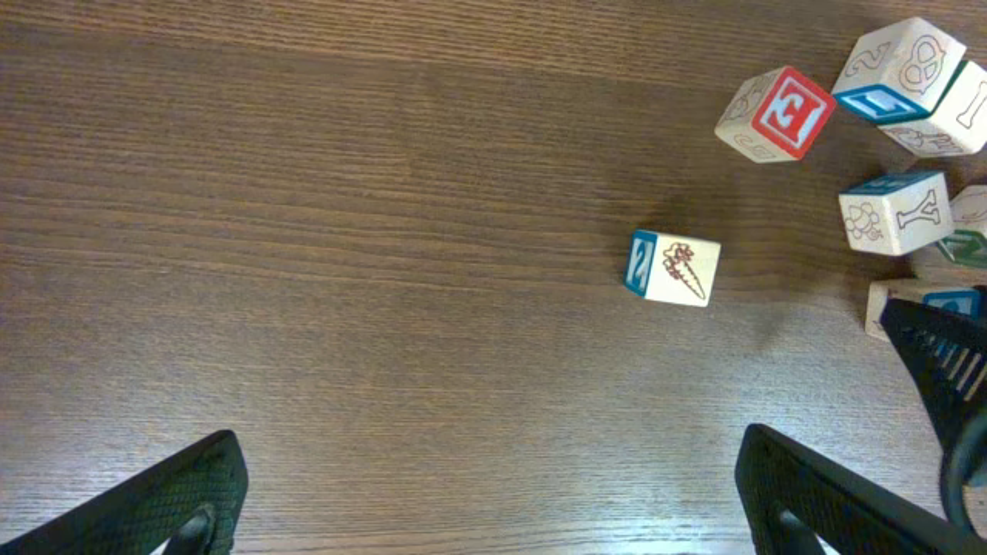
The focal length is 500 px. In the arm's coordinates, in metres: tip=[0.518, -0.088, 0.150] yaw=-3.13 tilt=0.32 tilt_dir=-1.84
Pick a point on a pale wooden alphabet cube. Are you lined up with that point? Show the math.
Pale wooden alphabet cube: pixel (673, 261)
Where the gripper would land: (462, 300)
Gap right in the image ≈ 0.093 m
Gap up in the image ≈ 0.024 m
Image right, in the arm's axes = (cos(yaw), sin(yaw)) = (cos(-3.13), sin(-3.13)) = (-1.000, -0.012)
Image up, in the arm's axes = (-sin(yaw), cos(yaw)) = (0.012, -1.000)
Move = gap right · image right + gap up · image up = 0.093 · (-1.000, -0.012) + 0.024 · (0.012, -1.000) = (-0.093, -0.025) m
Target = tip + move = (0.518, -0.088) + (-0.093, -0.025) = (0.425, -0.113) m
Length of the move = √((-0.093)² + (-0.025)²) = 0.096 m
Lined up (within 0.02 m)? 0.096 ≥ 0.02, so no
